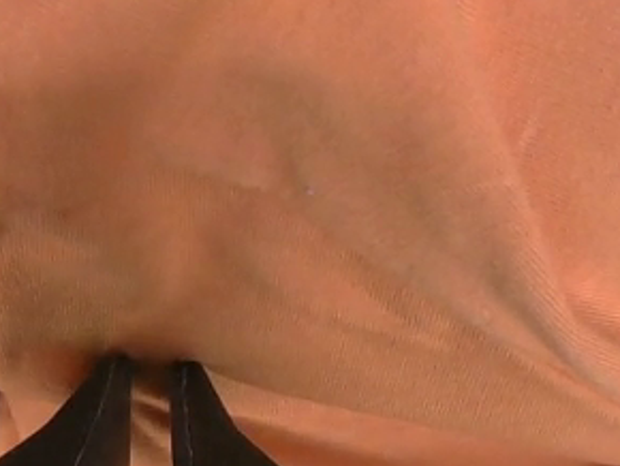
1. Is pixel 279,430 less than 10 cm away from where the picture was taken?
No
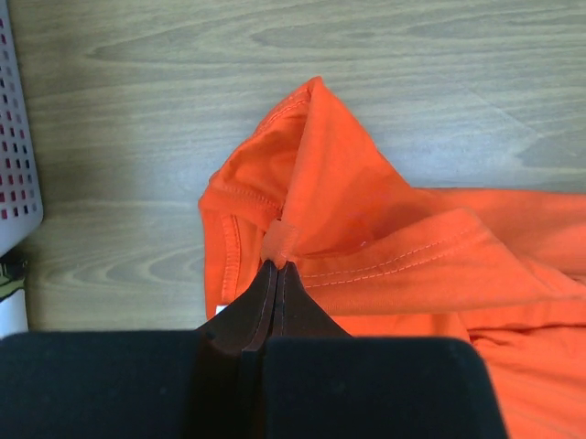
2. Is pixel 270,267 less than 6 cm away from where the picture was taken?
No
